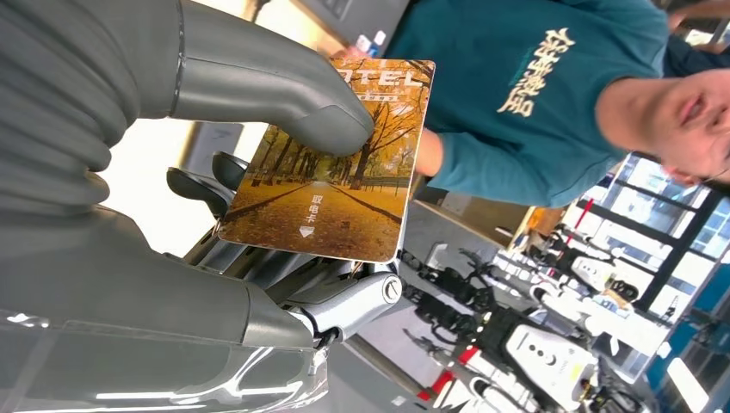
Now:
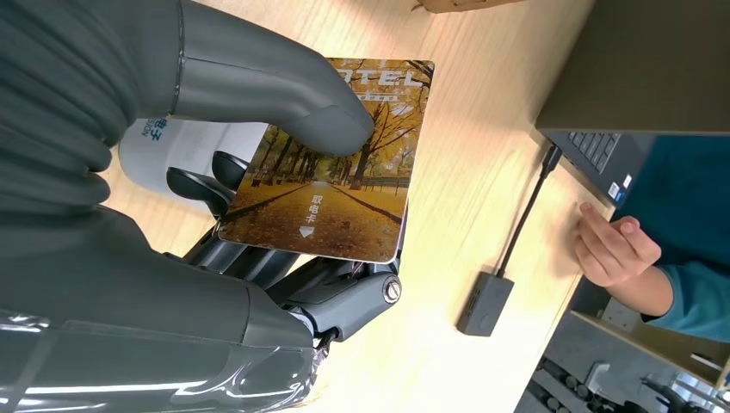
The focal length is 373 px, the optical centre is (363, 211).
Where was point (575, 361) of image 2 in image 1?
[418, 242]
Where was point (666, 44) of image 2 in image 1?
out of view
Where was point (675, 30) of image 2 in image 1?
out of view
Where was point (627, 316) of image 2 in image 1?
[461, 202]
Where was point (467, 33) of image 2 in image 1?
out of view
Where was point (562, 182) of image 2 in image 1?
[297, 23]
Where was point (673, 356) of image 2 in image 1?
[485, 231]
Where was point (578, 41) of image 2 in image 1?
out of view
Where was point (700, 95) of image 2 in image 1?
out of view
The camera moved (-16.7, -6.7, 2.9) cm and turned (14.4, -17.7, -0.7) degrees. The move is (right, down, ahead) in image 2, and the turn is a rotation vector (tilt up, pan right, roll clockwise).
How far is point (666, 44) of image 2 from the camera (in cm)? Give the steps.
Same point in image 1: out of view, so can't triangulate
Depth by eye: about 27.1 cm
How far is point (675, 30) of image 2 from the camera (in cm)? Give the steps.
Same point in image 1: out of view, so can't triangulate
Depth by eye: about 26.8 cm
